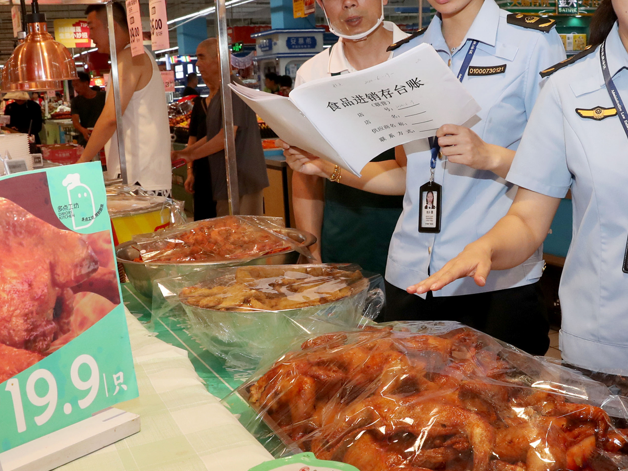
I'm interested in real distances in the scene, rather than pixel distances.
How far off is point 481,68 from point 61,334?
5.33ft

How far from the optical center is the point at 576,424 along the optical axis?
4.36 ft

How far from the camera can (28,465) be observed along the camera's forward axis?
1.23m

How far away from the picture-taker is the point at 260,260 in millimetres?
2501

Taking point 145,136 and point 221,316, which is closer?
point 221,316

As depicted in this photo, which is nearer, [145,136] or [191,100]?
[145,136]

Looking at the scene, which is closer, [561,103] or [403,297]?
[561,103]

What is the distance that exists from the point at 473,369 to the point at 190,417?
486mm

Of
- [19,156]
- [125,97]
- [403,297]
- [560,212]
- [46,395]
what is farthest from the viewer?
[560,212]

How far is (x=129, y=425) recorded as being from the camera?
53.9 inches

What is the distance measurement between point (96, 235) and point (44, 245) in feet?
0.30

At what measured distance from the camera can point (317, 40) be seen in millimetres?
19875

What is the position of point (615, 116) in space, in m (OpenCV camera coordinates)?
(0.71, -0.28, 1.93)

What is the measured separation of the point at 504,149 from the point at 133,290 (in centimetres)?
119

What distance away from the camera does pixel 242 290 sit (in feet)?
6.73

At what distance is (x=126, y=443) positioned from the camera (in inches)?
53.4

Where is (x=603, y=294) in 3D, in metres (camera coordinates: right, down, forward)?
(0.69, 0.14, 1.95)

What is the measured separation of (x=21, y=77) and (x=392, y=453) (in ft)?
9.88

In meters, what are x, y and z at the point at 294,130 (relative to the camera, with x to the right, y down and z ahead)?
(-0.05, -0.28, 2.29)

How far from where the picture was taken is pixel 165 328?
2153 mm

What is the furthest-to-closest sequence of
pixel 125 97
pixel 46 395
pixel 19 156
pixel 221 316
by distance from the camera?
pixel 125 97 > pixel 19 156 > pixel 221 316 > pixel 46 395

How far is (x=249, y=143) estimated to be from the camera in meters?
6.56

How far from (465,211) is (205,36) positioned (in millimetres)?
33078
